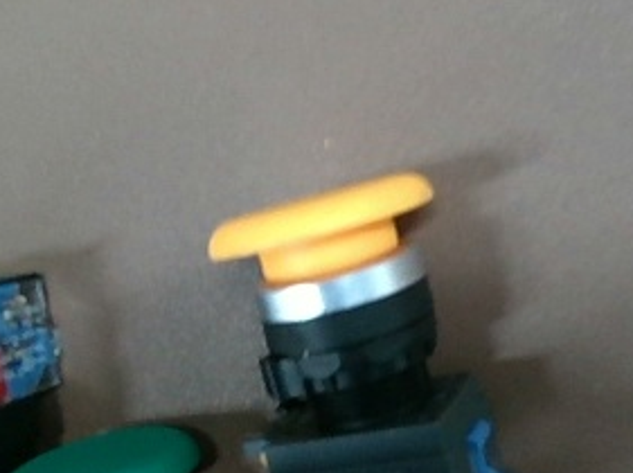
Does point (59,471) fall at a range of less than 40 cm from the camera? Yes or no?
Yes.
